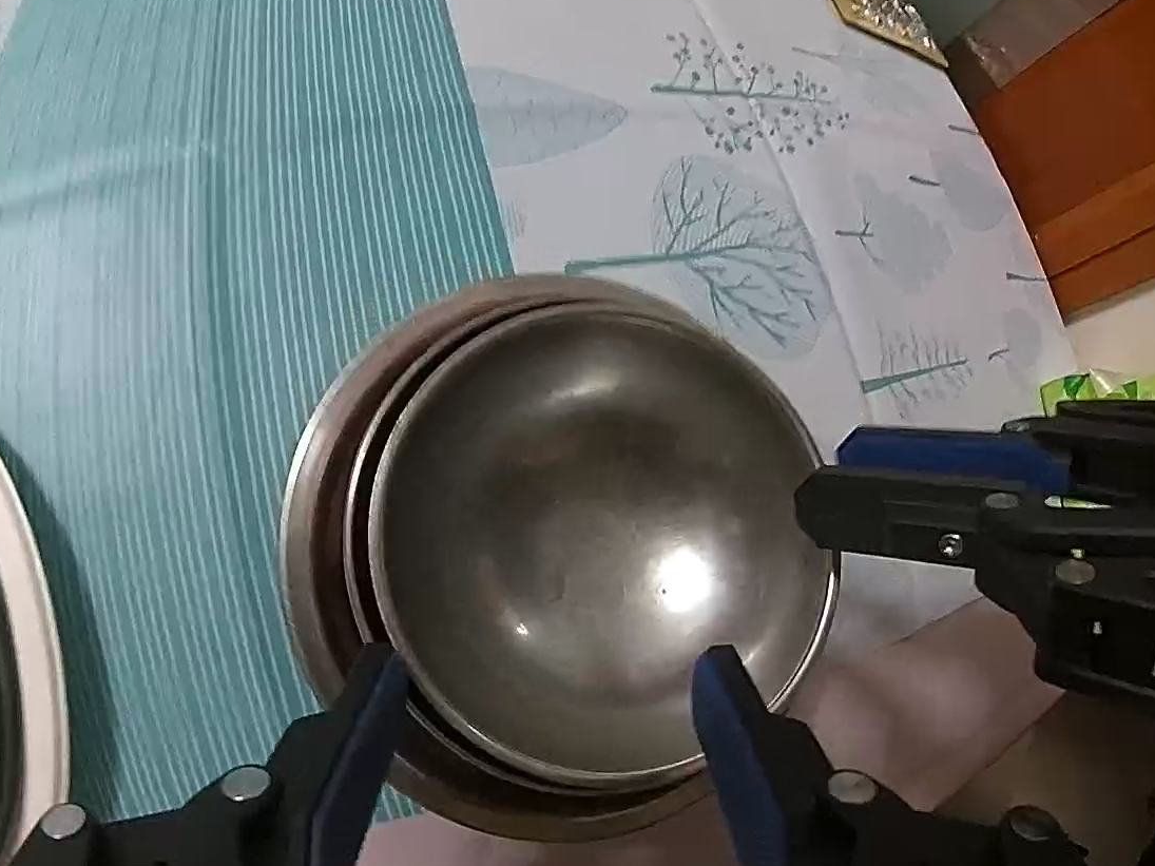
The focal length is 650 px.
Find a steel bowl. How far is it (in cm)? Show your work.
Location: (583, 493)
Edges: (559, 306), (640, 782)
Size in pixels = √((640 − 559)² + (782 − 306)²) = 483 px
Actual size ≈ 11.2 cm
Depth = focal length × actual size ÷ size in pixels = 650 × 11.2 ÷ 483 = 15.1 cm
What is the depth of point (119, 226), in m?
0.19
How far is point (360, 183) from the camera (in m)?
0.21
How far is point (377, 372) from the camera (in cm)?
15.2
